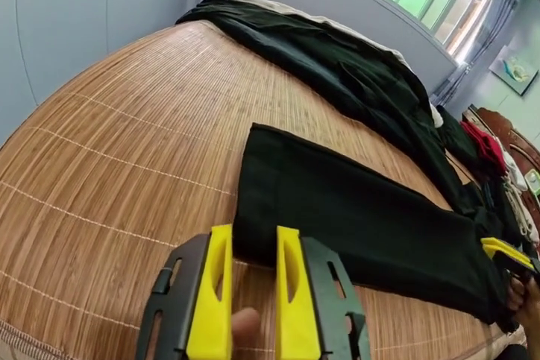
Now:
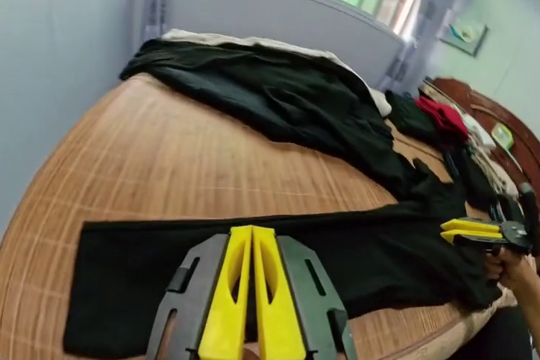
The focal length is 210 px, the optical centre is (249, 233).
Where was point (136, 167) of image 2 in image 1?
[198, 94]
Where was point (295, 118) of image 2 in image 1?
[369, 99]
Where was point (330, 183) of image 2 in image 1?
[397, 171]
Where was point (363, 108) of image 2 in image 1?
[422, 113]
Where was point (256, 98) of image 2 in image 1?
[327, 70]
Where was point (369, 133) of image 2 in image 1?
[430, 137]
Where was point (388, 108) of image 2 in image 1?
[441, 121]
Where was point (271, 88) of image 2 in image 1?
[345, 64]
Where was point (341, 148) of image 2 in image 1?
[406, 142]
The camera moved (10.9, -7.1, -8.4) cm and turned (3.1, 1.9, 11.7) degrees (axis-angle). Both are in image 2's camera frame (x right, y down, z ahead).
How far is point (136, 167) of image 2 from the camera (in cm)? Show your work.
Match in image 1: (198, 94)
Lens distortion: too large to triangulate
Estimated depth ≈ 45.7 cm
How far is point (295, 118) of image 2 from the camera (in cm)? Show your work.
Match in image 1: (369, 99)
Lens distortion: too large to triangulate
Estimated depth ≈ 63.6 cm
